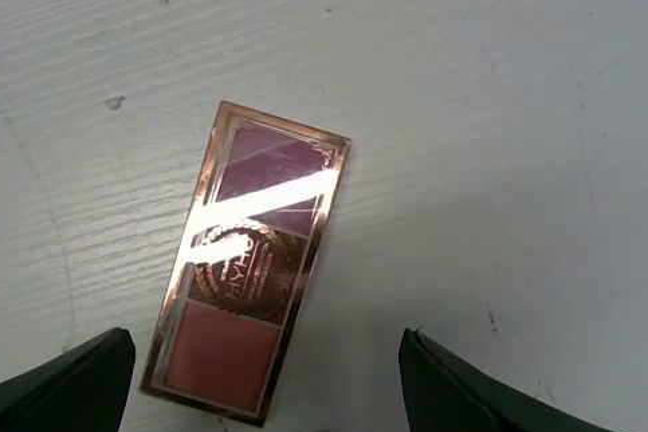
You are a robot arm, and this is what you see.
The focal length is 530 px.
tool tip to the mauve palette, distance please
Answer in centimeters. Roughly is fine.
About 4 cm.

